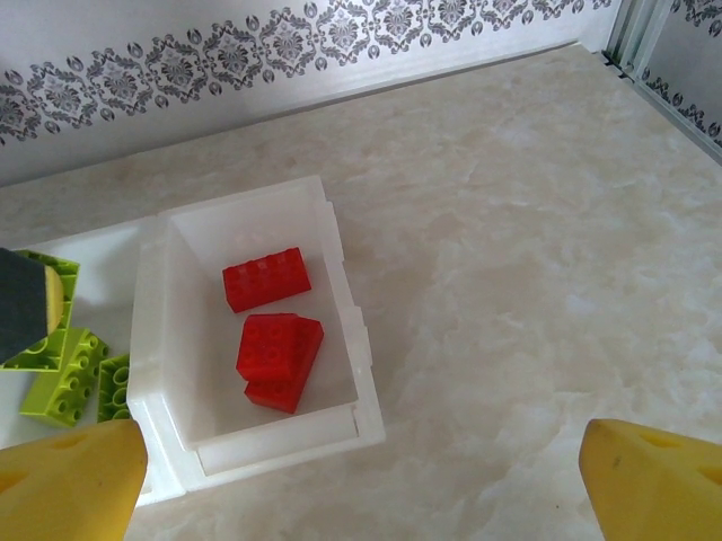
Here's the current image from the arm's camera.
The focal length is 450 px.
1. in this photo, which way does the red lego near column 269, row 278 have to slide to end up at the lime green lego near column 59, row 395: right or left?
left
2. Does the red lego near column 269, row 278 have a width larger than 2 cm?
yes
